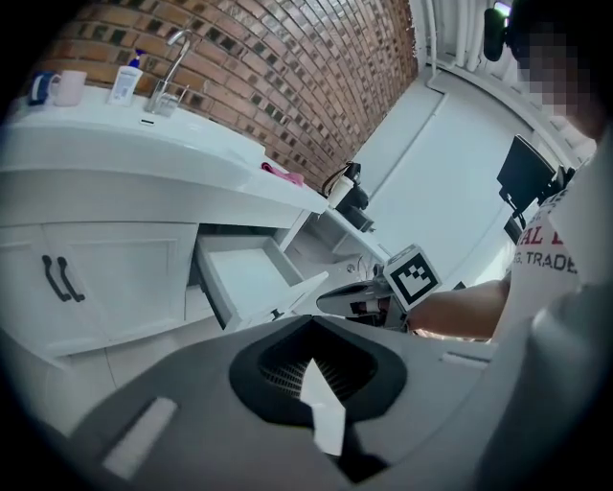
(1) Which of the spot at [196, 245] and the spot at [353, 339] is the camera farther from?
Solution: the spot at [196, 245]
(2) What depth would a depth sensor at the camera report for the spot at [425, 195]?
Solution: 1074 mm
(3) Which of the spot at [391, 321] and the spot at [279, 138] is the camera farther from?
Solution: the spot at [279, 138]
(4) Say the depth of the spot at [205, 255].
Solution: 278 mm
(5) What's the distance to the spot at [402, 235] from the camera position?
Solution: 1183 mm
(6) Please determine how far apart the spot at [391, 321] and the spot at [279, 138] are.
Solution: 1013 mm
